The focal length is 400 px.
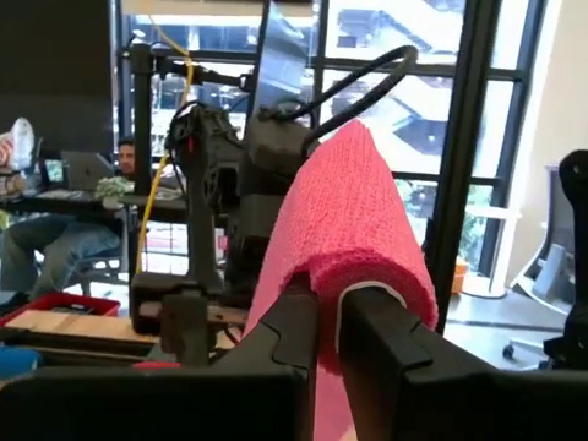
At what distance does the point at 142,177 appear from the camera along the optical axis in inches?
44.66

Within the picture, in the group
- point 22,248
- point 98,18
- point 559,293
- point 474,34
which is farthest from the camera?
point 98,18

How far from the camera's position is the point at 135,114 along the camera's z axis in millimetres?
1113

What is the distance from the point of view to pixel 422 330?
7.0cm

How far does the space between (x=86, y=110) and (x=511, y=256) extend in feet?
12.50

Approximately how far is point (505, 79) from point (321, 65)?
1.54m

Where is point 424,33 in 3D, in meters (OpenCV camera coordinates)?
(1.037, -1.490, 3.186)

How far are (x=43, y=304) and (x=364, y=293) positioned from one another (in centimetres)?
271.3

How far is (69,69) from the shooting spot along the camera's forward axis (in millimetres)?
3273

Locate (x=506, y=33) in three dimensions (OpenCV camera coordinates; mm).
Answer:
(1730, -1523, 3268)

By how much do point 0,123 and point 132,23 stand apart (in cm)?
144.3

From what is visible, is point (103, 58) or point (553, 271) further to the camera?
point (103, 58)

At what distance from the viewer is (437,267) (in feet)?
1.98

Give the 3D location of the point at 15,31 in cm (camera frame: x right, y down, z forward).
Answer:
(-235.6, -159.9, 324.6)

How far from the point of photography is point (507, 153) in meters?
3.46

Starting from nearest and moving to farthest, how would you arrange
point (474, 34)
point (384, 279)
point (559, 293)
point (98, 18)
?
point (384, 279) < point (474, 34) < point (559, 293) < point (98, 18)

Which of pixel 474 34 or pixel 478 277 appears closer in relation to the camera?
pixel 474 34

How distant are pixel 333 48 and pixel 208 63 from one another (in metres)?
1.06

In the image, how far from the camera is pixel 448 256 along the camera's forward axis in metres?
0.60

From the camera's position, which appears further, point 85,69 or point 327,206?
point 85,69

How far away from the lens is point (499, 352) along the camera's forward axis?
95.48 inches

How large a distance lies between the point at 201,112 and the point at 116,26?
335.9 cm

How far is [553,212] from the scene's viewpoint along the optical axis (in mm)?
2002
